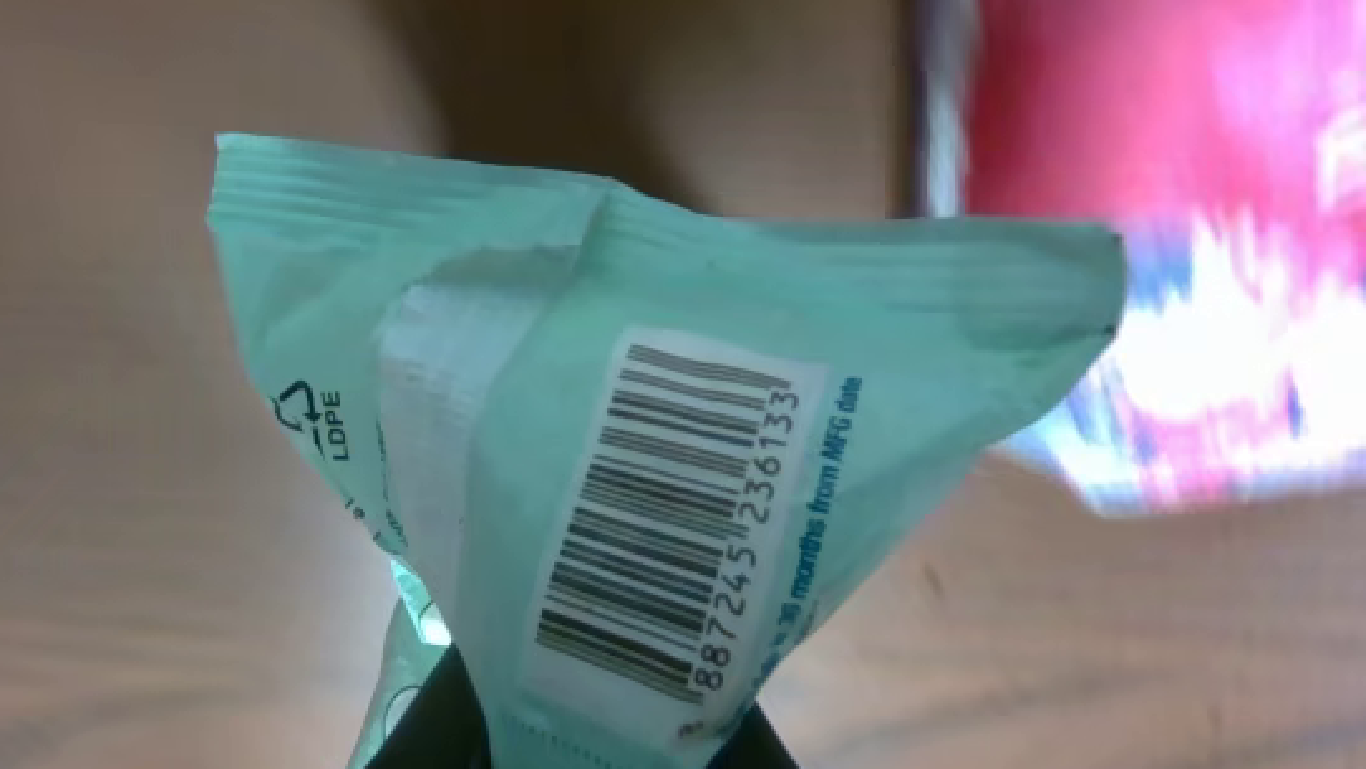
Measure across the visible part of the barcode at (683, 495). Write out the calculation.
Actual size ≈ 2.9 cm
Edge pixels: (625, 677), (731, 348)
Apparent size = √((731 − 625)² + (677 − 348)²) = 346 px
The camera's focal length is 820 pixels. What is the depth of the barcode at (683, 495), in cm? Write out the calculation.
Distance = focal length × actual size ÷ apparent size = 820 × 2.9 ÷ 346 = 6.9 cm
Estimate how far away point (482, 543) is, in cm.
7.3
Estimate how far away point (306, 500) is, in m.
0.17
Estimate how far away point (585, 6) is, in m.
0.13
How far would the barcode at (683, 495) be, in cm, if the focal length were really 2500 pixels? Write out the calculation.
Distance = focal length × actual size ÷ apparent size = 2500 × 2.9 ÷ 346 = 21.0 cm
